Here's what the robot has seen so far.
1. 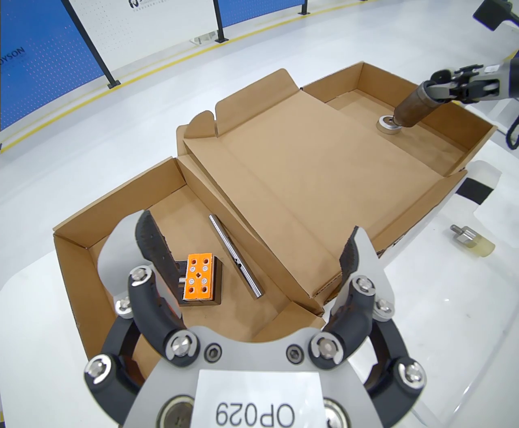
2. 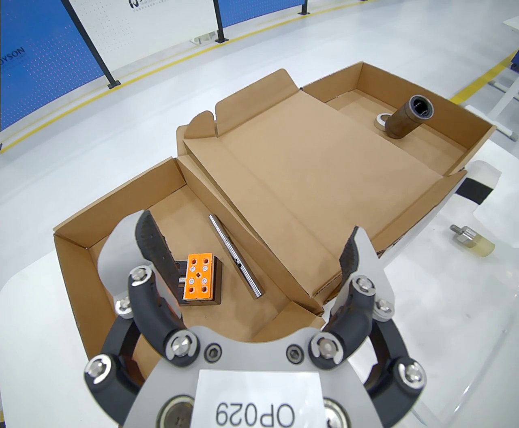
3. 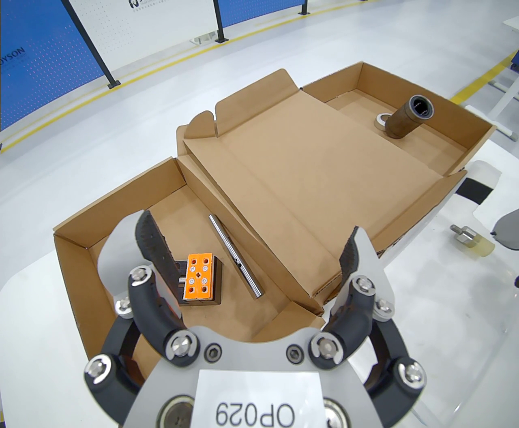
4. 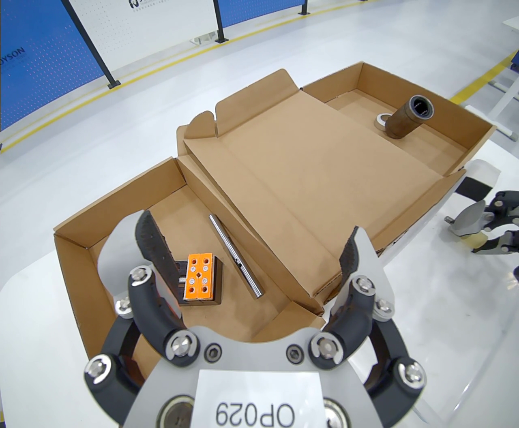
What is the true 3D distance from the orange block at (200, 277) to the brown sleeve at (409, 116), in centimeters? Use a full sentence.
distance from the orange block at (200, 277) to the brown sleeve at (409, 116) is roughly 45.1 centimeters
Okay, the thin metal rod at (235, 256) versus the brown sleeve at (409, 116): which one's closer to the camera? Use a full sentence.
Depth-wise, of the thin metal rod at (235, 256) and the brown sleeve at (409, 116), the nearer is the thin metal rod.
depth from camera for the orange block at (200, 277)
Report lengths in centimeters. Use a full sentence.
Measured from the camera, the orange block at (200, 277) is 23.7 centimeters away.
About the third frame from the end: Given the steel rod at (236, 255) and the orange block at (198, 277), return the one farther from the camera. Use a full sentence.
Of the two, the steel rod at (236, 255) and the orange block at (198, 277), the farther is the steel rod.
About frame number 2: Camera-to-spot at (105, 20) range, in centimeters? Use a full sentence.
The spot at (105, 20) lies at roughly 177.2 centimeters from the camera.
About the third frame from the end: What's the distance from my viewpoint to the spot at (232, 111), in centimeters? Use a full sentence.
The scene depth at the spot at (232, 111) is 35.4 centimeters.
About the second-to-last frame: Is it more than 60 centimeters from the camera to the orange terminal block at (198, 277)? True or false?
False.
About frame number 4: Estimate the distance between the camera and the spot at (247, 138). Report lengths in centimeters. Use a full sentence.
The spot at (247, 138) sits 34.9 centimeters from the camera.
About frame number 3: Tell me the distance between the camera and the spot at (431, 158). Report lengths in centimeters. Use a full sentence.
The camera sees the spot at (431, 158) at a depth of 36.3 centimeters.
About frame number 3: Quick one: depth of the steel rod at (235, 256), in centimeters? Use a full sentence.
The scene depth at the steel rod at (235, 256) is 28.7 centimeters.
